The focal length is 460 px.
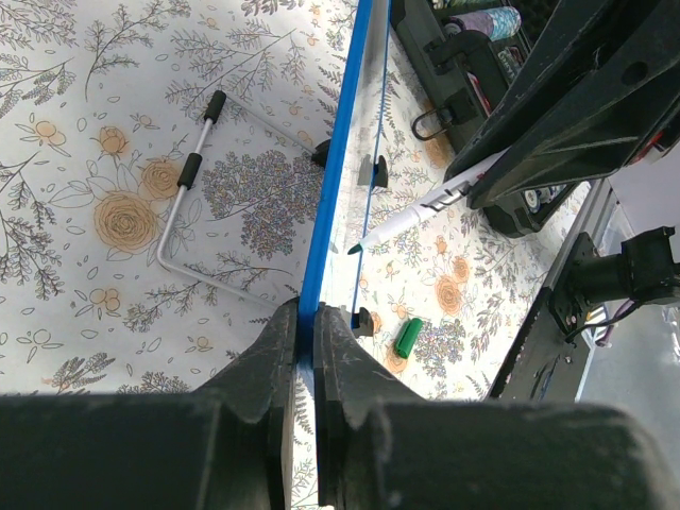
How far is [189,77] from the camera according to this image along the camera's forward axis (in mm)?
345

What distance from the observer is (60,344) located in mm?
247

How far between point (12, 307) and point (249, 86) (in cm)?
24.4

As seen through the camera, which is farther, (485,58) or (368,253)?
(485,58)

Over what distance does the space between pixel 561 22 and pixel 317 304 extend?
157 mm

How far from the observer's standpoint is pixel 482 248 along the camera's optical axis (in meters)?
0.552

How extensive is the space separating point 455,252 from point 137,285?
34.5cm

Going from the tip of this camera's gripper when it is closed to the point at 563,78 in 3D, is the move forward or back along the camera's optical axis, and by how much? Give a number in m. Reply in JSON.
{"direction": "forward", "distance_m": 0.050}

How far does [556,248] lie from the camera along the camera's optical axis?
0.678 m

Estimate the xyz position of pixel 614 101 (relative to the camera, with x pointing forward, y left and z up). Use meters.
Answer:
(0.180, -0.105, 0.059)

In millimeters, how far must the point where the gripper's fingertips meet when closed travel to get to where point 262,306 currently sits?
196

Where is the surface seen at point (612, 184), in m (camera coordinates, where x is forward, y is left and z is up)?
(0.891, -0.518, 0.134)

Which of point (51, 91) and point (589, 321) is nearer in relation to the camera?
point (51, 91)

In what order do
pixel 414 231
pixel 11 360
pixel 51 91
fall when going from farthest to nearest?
pixel 414 231, pixel 51 91, pixel 11 360

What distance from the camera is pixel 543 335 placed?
1.932ft

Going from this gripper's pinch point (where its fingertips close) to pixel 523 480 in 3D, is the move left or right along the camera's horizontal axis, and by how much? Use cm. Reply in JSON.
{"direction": "right", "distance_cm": 2.2}

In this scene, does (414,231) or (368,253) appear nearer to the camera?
(368,253)

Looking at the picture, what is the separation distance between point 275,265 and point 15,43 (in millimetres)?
220

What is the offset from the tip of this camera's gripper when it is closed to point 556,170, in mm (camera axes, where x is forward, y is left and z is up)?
(74, -113, 61)

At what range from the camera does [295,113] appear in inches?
16.02

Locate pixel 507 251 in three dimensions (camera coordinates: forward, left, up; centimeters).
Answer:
(58.6, -21.0, 0.4)

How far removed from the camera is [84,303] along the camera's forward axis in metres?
0.260

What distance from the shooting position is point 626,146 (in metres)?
0.214

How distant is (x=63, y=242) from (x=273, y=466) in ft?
0.837

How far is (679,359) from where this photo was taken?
2.960ft

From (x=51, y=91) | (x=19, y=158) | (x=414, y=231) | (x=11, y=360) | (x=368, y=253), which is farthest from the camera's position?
(x=414, y=231)

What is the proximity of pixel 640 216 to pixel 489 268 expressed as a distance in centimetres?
54.0
